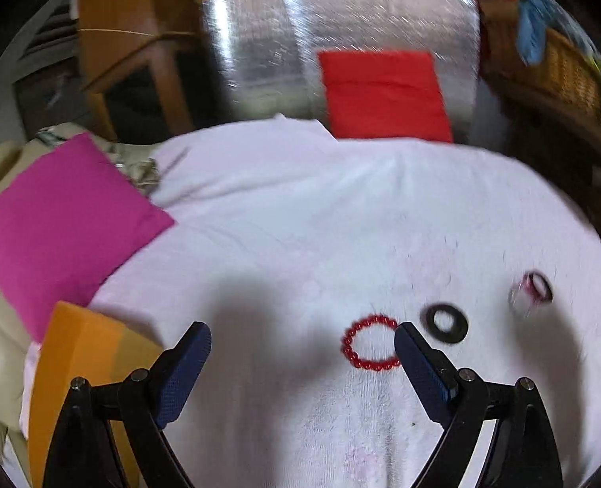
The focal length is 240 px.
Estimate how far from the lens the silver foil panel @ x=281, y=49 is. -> 65.7 cm or so.
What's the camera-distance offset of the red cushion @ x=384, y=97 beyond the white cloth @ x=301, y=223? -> The red cushion @ x=384, y=97 sits 26.3 cm further back.
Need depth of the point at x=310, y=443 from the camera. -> Maybe 14.7 cm.
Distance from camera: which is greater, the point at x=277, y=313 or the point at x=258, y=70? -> I'd go with the point at x=258, y=70.
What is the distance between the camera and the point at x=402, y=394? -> Approximately 16.5 cm.
